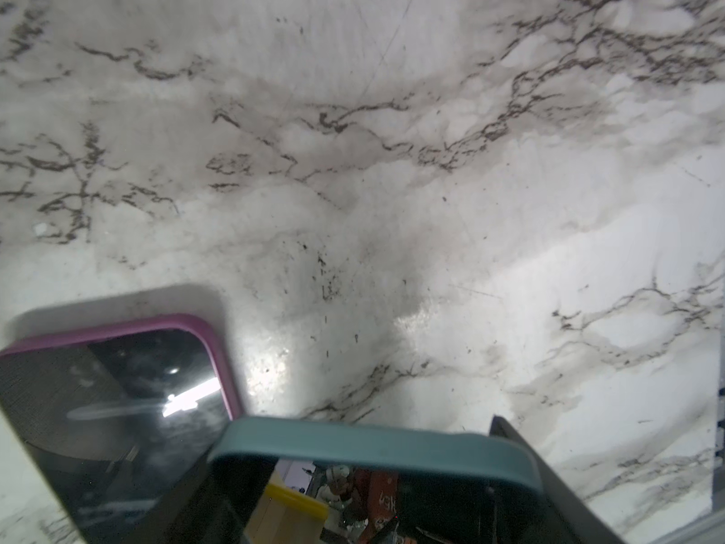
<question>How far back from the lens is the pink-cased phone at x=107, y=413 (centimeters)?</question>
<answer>11.6</answer>
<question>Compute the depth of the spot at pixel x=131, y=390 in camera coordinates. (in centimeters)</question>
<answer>11.4</answer>
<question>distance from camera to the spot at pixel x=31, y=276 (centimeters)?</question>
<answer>10.7</answer>
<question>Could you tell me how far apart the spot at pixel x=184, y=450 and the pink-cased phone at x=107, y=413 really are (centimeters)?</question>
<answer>3.0</answer>
